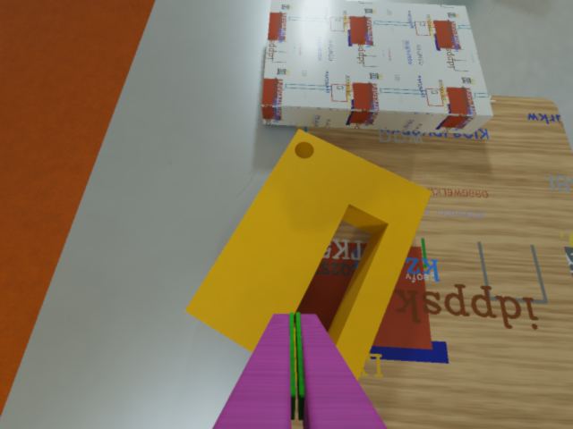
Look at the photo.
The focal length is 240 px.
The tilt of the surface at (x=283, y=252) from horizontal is 0 deg.
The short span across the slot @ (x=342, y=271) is 3.0 cm.
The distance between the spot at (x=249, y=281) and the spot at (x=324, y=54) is 21.2 cm.
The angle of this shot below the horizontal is 72 deg.
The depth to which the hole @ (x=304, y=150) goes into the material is 0.8 cm.
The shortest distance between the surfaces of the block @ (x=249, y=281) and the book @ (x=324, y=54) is 2.9 cm.
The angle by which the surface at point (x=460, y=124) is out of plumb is 0 deg.
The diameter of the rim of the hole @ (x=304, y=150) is 1.4 cm.
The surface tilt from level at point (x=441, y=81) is 0 deg.
